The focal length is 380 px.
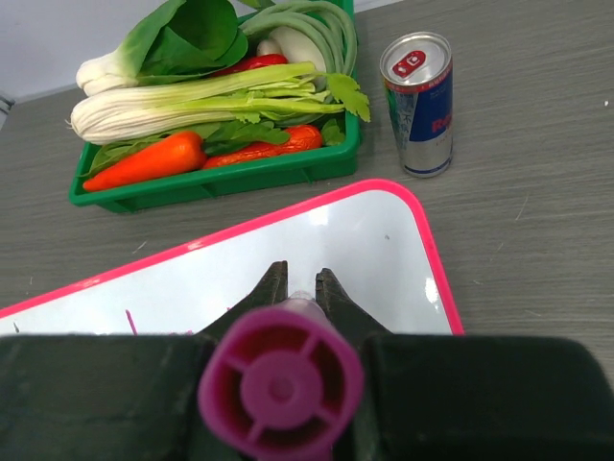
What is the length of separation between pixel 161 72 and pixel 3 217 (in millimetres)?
423

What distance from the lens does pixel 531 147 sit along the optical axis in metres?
0.36

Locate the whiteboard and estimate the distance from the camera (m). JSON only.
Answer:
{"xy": [374, 250], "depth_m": 0.186}

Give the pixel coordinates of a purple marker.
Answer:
[280,384]

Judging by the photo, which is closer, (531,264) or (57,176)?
(531,264)

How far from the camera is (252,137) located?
38.3 centimetres

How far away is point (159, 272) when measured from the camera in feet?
0.71

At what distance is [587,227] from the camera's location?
31.4 cm

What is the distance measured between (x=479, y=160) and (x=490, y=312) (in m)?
0.15

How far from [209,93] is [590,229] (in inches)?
15.29

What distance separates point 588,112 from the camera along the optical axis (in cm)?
35.1

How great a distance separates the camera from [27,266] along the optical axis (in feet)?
1.75

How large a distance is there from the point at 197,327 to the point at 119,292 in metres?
0.06

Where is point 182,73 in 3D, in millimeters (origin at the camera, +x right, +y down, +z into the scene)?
(-132, -164, 392)

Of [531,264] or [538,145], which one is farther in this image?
[538,145]

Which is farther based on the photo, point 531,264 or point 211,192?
point 211,192

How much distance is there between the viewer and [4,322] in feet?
0.82

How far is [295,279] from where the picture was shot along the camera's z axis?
197mm

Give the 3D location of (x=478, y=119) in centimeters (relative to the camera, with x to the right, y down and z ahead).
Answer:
(17.6, -11.5, 38.7)
